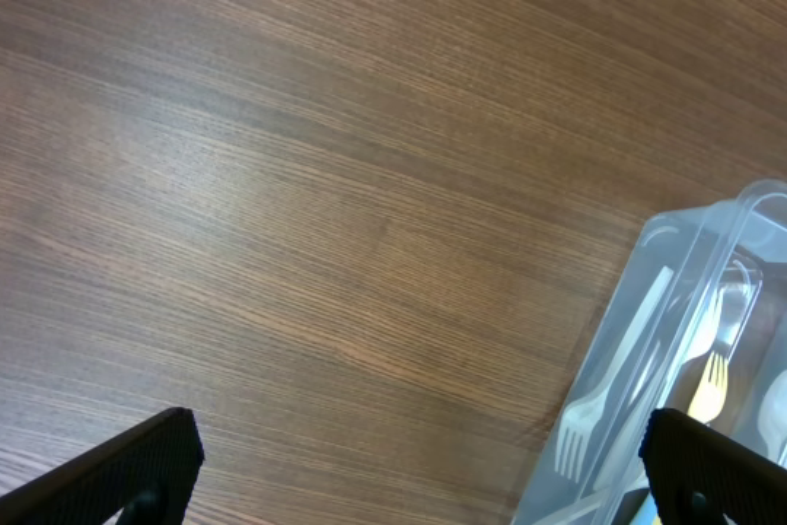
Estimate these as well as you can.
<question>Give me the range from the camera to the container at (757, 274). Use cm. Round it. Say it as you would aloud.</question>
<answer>thirty-six centimetres</answer>
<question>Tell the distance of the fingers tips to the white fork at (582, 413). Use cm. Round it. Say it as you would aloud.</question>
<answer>twenty-nine centimetres</answer>
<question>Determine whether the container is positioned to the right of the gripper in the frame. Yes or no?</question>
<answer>yes</answer>
